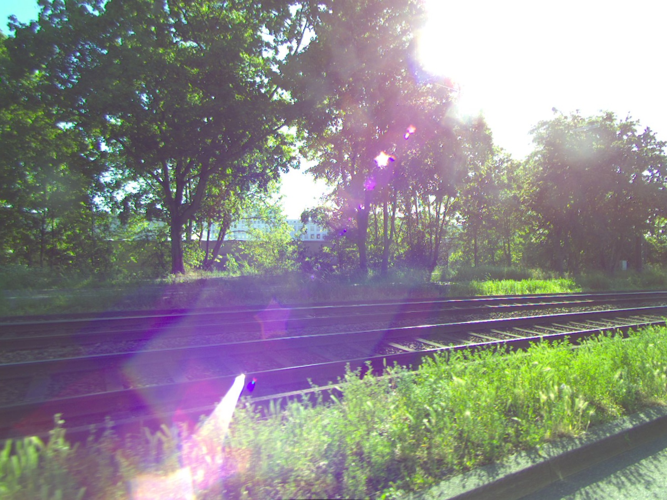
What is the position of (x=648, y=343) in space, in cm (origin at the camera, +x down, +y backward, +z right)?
(103, -474, 360)

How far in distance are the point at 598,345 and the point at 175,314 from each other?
702 centimetres

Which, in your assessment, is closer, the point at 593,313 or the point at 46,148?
the point at 593,313

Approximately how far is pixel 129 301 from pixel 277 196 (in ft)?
105

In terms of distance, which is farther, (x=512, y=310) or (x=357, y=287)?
(x=357, y=287)

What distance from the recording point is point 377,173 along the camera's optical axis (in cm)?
1856

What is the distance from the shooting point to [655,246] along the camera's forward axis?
51.1 m

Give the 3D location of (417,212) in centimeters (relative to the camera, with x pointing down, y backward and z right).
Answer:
(-309, -3565, 720)

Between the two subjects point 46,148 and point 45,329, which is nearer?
point 45,329

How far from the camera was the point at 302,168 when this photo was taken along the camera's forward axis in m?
27.0

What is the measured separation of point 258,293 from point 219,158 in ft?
37.3

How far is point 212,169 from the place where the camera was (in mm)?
22434

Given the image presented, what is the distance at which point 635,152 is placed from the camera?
31012 mm

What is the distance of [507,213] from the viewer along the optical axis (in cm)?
3693

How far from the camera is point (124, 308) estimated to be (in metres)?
8.29

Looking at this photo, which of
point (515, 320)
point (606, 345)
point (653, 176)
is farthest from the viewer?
point (653, 176)

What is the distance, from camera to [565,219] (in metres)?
28.1

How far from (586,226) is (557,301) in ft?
67.7

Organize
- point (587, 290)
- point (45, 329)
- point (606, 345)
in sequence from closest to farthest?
point (606, 345) < point (45, 329) < point (587, 290)

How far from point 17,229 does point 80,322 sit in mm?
27400

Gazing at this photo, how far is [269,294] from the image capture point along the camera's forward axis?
1069 centimetres

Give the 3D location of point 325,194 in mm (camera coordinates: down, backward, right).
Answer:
(-4336, -33512, -637)

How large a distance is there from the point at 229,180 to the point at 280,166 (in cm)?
302
